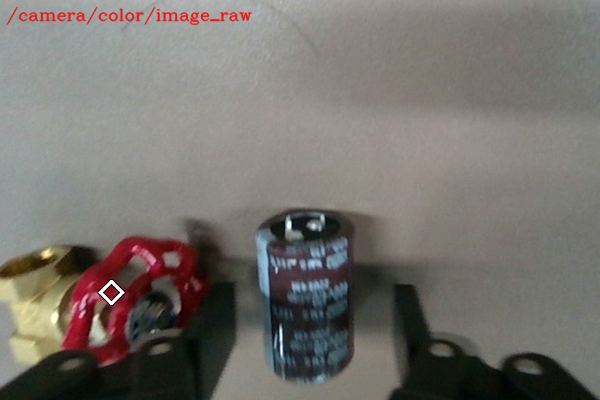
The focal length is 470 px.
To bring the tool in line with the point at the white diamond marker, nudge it left.
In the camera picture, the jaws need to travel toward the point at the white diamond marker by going up.
